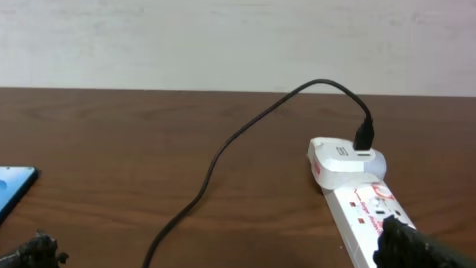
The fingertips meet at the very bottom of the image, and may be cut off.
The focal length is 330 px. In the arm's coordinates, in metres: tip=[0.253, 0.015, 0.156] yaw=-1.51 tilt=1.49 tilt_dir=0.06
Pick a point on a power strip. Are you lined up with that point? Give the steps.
Power strip: pixel (349, 170)
Where the gripper would land if lowered vertically: below the image
Gap right in the image ≈ 0.145 m
Gap up in the image ≈ 0.202 m
Image right, in the arm's axes = (cos(yaw), sin(yaw)) = (cos(-1.51), sin(-1.51)) = (0.061, -0.998)
Image up, in the arm's axes = (-sin(yaw), cos(yaw)) = (0.998, 0.061)
Move = gap right * image right + gap up * image up = 0.145 * (0.061, -0.998) + 0.202 * (0.998, 0.061) = (0.210, -0.132) m
New position = tip + move = (0.253, 0.015) + (0.210, -0.132) = (0.463, -0.117) m
Distance to move = sqrt(0.210^2 + (-0.132)^2) = 0.248 m
Lined up (within 0.02 m)? 0.248 >= 0.02, so no
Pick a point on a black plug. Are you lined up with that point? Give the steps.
Black plug: pixel (364, 135)
Where the gripper would land if lowered vertically: below the image
Gap right in the image ≈ 0.163 m
Gap up in the image ≈ 0.225 m
Image right, in the arm's axes = (cos(yaw), sin(yaw)) = (cos(-1.51), sin(-1.51)) = (0.061, -0.998)
Image up, in the arm's axes = (-sin(yaw), cos(yaw)) = (0.998, 0.061)
Move = gap right * image right + gap up * image up = 0.163 * (0.061, -0.998) + 0.225 * (0.998, 0.061) = (0.234, -0.149) m
New position = tip + move = (0.253, 0.015) + (0.234, -0.149) = (0.487, -0.134) m
Distance to move = sqrt(0.234^2 + (-0.149)^2) = 0.277 m
Lined up (within 0.02 m)? 0.277 >= 0.02, so no
